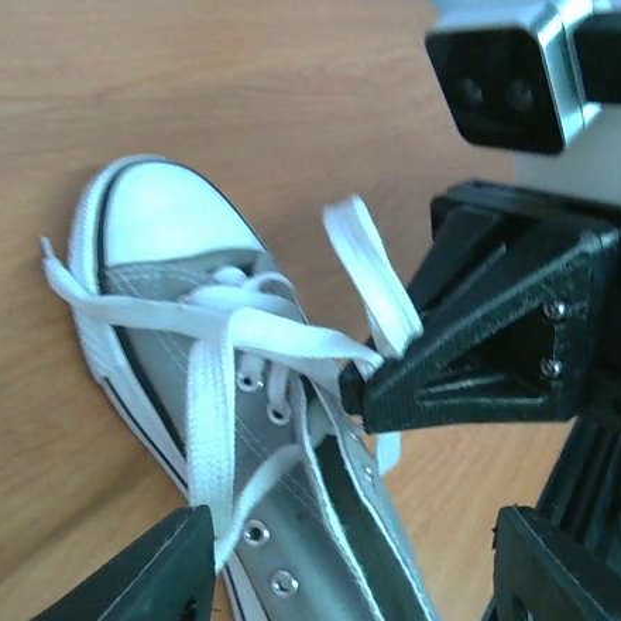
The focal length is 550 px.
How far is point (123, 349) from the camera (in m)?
0.192
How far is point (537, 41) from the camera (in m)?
0.137
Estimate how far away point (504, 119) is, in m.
0.163
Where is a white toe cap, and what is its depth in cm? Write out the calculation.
Location: (164, 215)
Edges: (103, 216), (229, 203)
Size in pixels = sqrt((229 - 103)^2 + (216 - 203)^2) = 127 px
Physical size ≈ 4.9 cm
Distance = focal length * physical size / size in pixels = 550 * 4.9 / 127 = 21.2 cm
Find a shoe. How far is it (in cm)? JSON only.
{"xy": [202, 349], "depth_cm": 13.3}
